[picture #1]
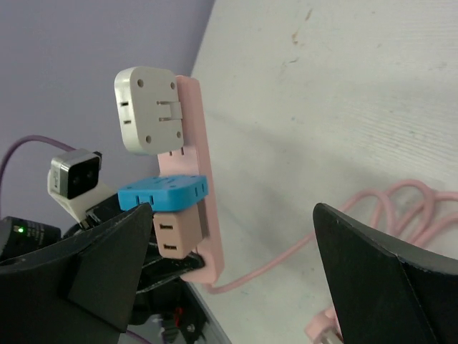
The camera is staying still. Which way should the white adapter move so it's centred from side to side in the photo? right
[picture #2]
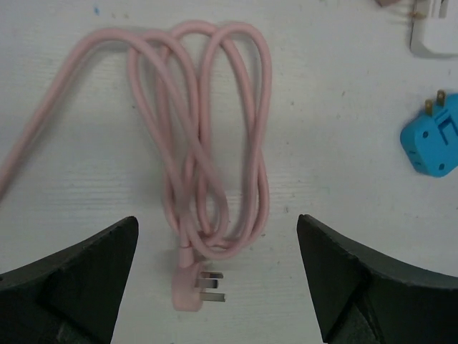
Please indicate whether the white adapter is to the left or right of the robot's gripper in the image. right
